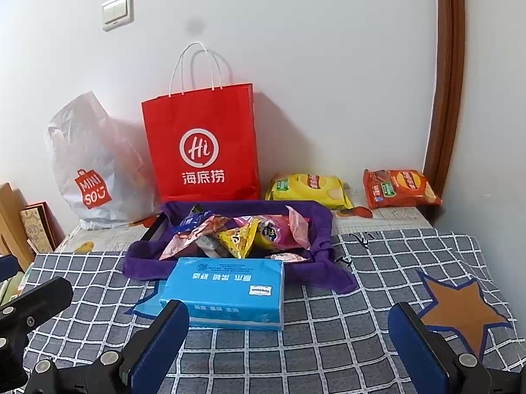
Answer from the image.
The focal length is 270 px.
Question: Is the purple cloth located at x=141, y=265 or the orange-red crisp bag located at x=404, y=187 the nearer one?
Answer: the purple cloth

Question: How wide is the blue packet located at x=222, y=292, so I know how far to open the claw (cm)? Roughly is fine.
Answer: 9 cm

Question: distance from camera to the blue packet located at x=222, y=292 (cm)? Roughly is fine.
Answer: 31 cm

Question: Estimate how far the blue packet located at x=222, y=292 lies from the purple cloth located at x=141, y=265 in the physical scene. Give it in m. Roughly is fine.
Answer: 0.18 m

